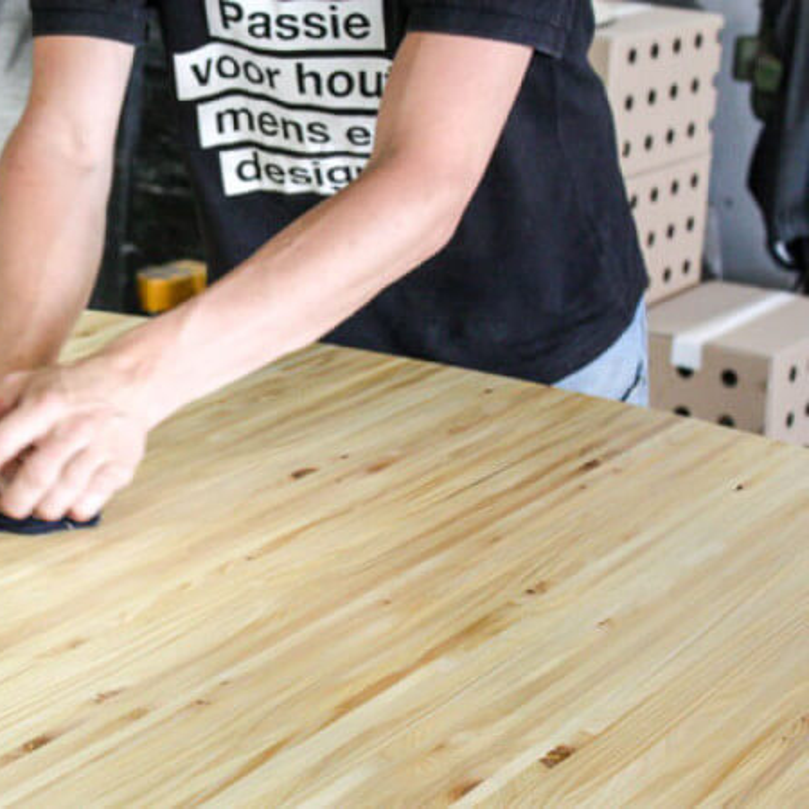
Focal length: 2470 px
Question: What distance separates the cardboard box at x=671, y=223 from the camera?
Answer: 3.53 meters

